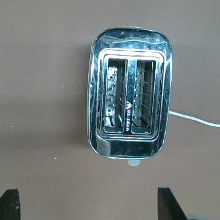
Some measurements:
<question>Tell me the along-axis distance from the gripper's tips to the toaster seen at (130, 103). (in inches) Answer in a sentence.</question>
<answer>Along where the gripper points, the separation between its tips and the toaster seen at (130, 103) is 11.2 in.</answer>
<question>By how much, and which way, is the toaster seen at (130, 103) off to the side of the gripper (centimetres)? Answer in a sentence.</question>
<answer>The TCP must translate sideways to align with the toaster seen at (130, 103), by 6.4 cm right.</answer>
